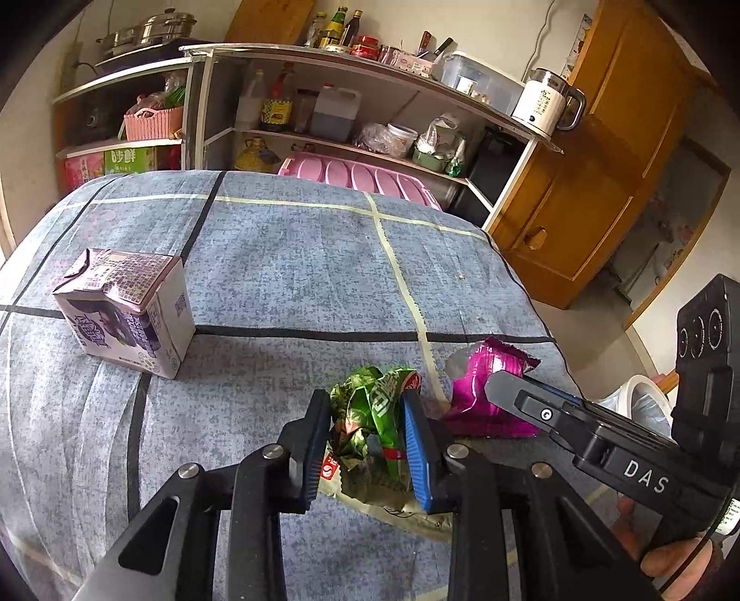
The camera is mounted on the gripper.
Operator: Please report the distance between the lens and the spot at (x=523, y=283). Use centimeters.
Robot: 128 cm
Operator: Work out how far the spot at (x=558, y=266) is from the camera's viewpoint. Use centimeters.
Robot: 119 cm
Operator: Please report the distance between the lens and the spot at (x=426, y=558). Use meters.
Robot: 0.10 m
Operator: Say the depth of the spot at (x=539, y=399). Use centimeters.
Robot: 11 cm
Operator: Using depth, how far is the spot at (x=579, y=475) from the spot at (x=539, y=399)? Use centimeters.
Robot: 12 cm
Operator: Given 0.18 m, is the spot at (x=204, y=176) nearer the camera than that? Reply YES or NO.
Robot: NO
